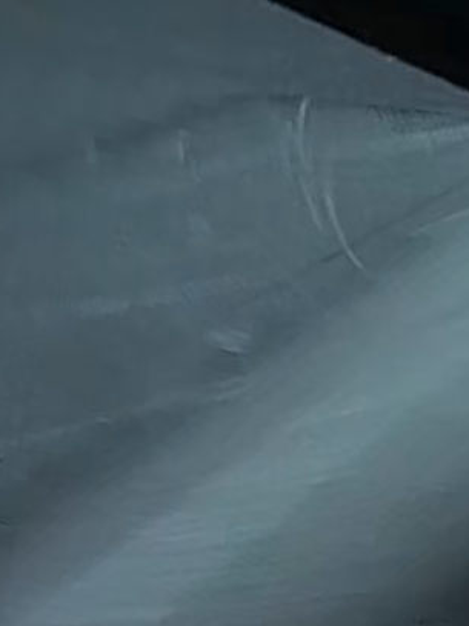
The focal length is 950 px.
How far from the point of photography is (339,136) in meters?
0.507

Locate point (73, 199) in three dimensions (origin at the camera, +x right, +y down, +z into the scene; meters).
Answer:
(-0.079, -0.054, 0.494)

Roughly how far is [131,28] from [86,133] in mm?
87

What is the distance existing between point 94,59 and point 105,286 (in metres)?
0.168

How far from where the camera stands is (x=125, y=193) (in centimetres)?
49.6

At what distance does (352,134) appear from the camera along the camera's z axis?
0.508 metres

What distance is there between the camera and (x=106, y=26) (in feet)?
1.923

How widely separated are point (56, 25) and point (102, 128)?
10.4cm

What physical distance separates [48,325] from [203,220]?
0.311ft

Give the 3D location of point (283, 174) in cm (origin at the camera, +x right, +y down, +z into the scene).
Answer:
(2.5, -6.8, 49.2)

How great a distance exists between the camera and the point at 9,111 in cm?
53.6

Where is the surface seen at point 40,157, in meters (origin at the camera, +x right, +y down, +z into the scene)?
(-0.098, -0.077, 0.514)

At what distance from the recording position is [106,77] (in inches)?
21.66

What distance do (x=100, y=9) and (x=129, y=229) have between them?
0.605 ft

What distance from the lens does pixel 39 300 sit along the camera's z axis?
450 millimetres

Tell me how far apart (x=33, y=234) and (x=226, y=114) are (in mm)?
123

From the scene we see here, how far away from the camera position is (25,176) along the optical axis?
50.5 cm

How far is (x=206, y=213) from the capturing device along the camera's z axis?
1.585 ft
